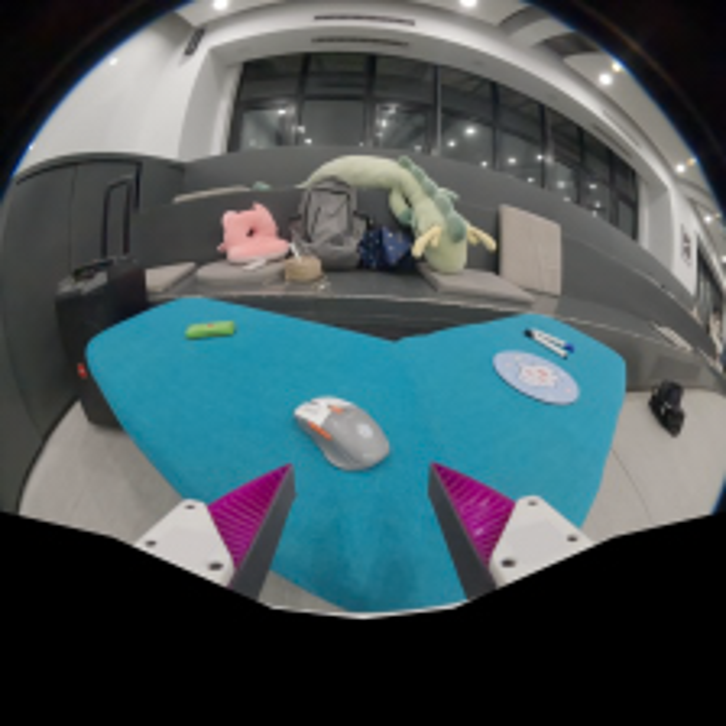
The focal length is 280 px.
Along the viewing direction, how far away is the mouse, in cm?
29.4
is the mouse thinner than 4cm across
No
